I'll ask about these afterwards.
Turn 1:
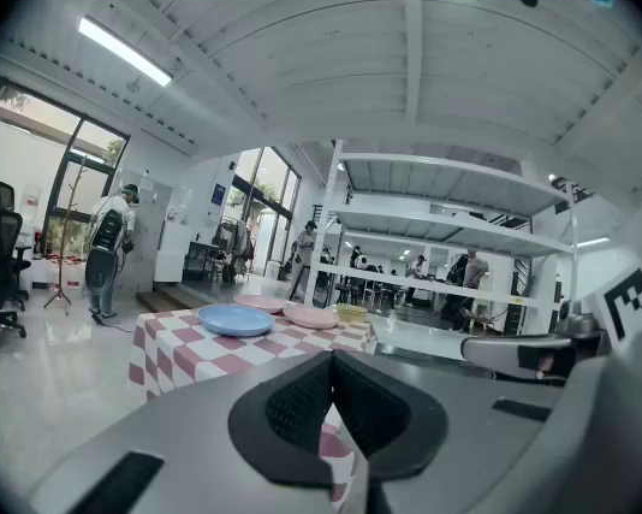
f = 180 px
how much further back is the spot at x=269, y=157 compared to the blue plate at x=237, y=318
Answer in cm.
484 centimeters.
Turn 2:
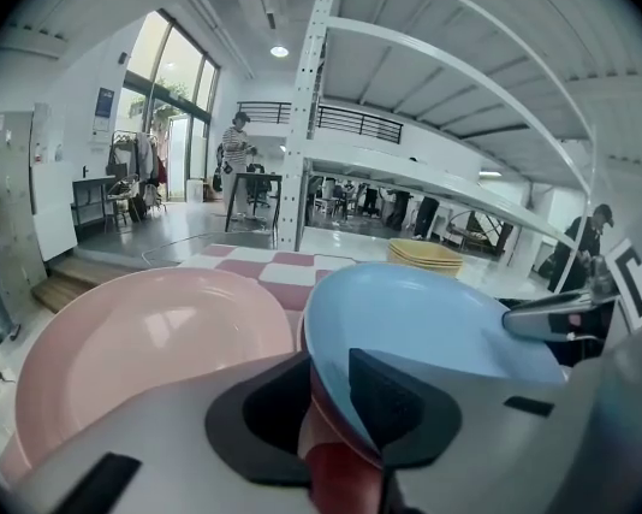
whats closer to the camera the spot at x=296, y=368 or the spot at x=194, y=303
The spot at x=296, y=368.
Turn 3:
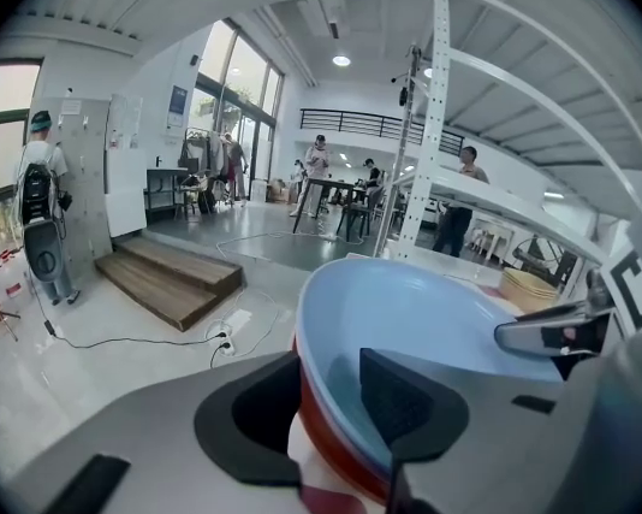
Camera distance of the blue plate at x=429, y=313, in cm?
18 centimeters.
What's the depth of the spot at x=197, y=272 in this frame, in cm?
130 centimeters.
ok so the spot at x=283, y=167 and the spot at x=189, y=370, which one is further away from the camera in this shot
The spot at x=283, y=167.
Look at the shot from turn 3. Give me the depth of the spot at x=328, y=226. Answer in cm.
299 centimeters.
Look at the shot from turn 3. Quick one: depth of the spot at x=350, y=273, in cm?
17 centimeters.
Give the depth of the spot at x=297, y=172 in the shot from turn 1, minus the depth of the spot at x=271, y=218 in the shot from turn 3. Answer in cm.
393 centimeters.
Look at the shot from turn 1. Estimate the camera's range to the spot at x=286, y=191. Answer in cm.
671 centimeters.
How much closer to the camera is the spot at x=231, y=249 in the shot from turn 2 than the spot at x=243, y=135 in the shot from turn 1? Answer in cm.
208 centimeters.
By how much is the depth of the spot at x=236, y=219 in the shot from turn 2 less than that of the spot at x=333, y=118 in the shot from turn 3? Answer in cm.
265 centimeters.
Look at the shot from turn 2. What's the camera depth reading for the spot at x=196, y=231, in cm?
202 centimeters.
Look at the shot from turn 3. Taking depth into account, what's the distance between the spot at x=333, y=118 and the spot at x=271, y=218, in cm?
486 centimeters.
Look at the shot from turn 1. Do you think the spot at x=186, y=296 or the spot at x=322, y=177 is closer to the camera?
The spot at x=186, y=296.
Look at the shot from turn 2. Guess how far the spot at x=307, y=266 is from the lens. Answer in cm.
35 centimeters.
